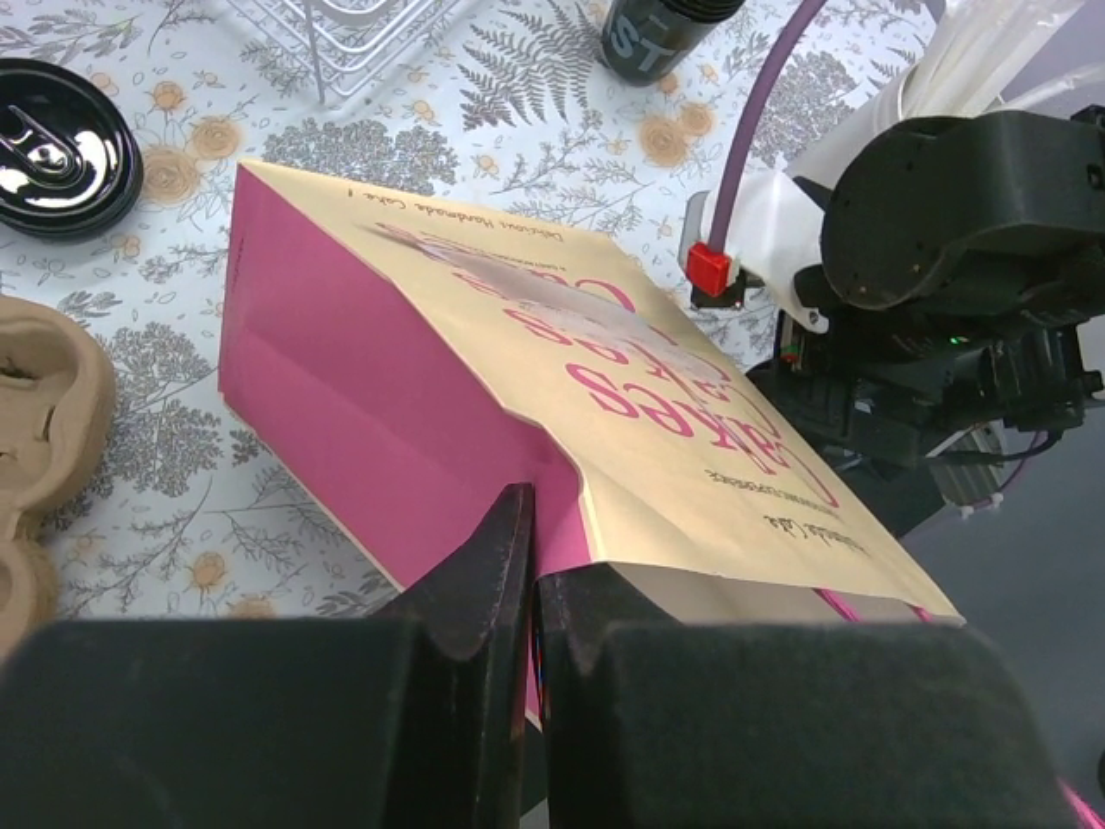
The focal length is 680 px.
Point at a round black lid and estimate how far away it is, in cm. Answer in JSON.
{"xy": [71, 159], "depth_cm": 38.0}
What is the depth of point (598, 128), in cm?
53.2
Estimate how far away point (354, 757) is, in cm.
2.9
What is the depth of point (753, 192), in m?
0.296
